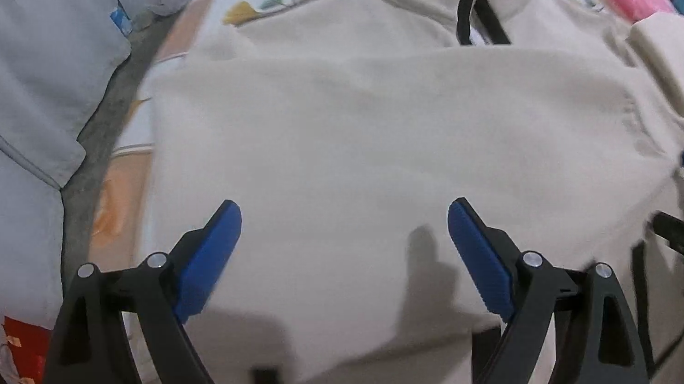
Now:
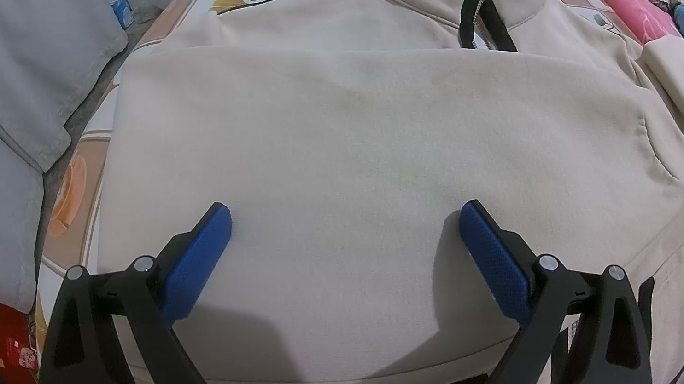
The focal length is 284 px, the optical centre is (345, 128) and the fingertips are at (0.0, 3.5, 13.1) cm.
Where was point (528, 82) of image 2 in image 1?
[521, 72]
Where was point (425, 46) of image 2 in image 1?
[427, 44]
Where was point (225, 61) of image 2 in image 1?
[251, 73]
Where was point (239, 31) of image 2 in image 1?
[259, 42]
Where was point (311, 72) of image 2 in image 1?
[331, 78]
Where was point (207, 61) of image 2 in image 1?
[235, 74]
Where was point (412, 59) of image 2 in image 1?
[417, 59]
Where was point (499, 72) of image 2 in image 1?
[495, 65]
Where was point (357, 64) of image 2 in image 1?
[368, 66]
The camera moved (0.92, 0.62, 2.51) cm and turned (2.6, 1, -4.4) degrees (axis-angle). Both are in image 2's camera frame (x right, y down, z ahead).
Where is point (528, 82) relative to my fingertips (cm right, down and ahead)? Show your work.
In image 1: (521, 72)
Lens distortion: significant, but it mostly cancels in the depth
Without the rotation = (521, 72) rotated by (-2.6, -1, 4.4) degrees = (516, 99)
Parallax in y = 99 − 82 = 17 px
Pixels from centre = 99 − 128 = -29 px
Depth = (focal length × move down − pixels from centre × move ahead) / parallax = (284 × 0.62 − (-29) × 2.51) / 17 = (176.08 − (-72.79)) / 17 = 248.87 / 17 = 14.6 cm
Right of the camera ≈ 11.2 cm
Down from the camera ≈ -2.8 cm
From the fingertips = (right, down, depth) − fingertips = (11.2, -2.8, 14.6) − (0.0, 3.5, 13.1) = (11.2, -6.3, 1.5) cm
Between the fingers? no
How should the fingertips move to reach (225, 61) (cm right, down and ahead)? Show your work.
In image 1: (251, 73)
Lens distortion: too large to triangulate
Depth by eye ≈ 14.3 cm
Right of the camera ≈ -6.6 cm
Down from the camera ≈ -3.7 cm
From the fingertips = (right, down, depth) − fingertips = (-6.6, -3.7, 14.3) − (0.0, 3.5, 13.1) = (-6.6, -7.2, 1.2) cm
Between the fingers? no
